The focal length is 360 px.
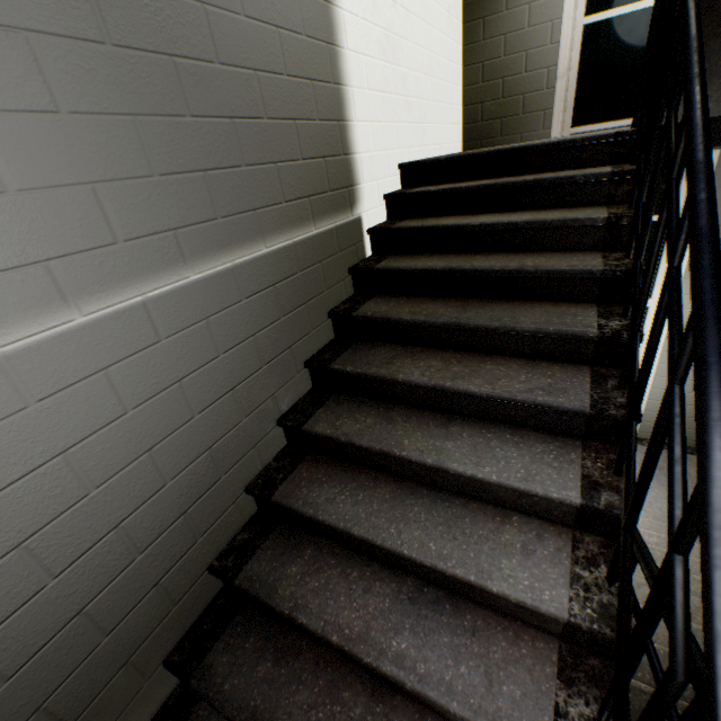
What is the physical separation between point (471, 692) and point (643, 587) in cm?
204

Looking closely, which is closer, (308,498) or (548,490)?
(548,490)

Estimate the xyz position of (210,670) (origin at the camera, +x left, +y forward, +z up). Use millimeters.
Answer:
(576, 1380, -1188)

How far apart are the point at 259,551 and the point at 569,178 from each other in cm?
249

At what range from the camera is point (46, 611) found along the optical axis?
106 cm

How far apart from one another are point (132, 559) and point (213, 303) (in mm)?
965

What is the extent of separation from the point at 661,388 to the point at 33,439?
5.49 m

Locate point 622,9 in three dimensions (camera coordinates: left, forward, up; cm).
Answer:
(-226, 311, 303)

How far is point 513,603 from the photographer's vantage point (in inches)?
47.6

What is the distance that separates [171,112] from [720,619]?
1.75m

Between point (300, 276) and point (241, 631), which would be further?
point (300, 276)

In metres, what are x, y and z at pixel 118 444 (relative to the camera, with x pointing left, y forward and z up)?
(0.79, 1.18, -0.27)

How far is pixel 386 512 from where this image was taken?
1483 mm

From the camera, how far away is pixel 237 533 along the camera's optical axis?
1.70 meters

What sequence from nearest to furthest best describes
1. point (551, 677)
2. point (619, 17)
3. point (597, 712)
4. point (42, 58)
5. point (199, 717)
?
point (42, 58) → point (597, 712) → point (551, 677) → point (199, 717) → point (619, 17)

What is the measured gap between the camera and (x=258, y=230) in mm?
1589

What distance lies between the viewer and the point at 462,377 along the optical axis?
1.64 metres

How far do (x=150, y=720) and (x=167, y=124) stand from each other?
2.21 metres

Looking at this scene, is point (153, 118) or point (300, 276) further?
point (300, 276)

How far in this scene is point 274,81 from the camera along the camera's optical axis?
5.13 ft

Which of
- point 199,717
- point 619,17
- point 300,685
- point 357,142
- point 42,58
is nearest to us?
point 42,58

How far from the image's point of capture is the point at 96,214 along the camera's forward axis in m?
1.04

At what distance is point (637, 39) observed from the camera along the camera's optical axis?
3.17m
